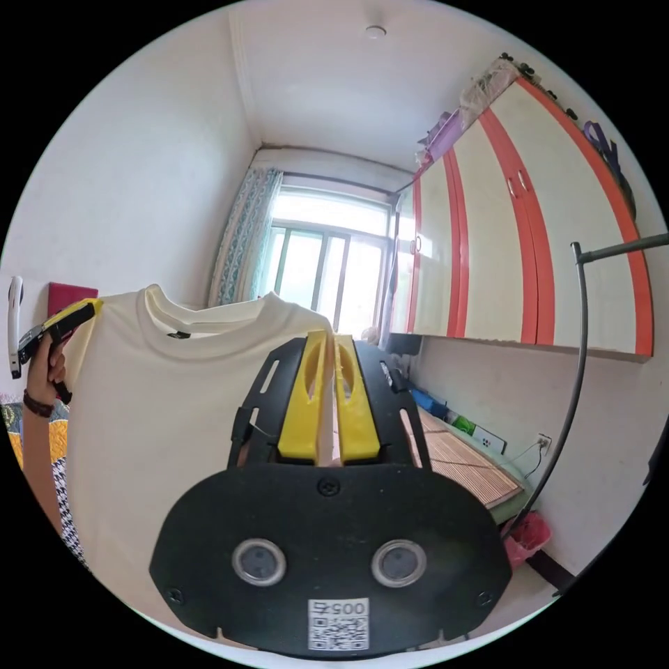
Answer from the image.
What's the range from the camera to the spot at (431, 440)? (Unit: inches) 43.3
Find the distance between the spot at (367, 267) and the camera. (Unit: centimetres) 258.3
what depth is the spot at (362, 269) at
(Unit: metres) 2.577
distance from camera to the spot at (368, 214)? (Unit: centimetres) 245.5
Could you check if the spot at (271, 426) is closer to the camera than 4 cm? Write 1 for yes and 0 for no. 0
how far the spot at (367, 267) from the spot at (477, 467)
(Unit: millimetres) 2506
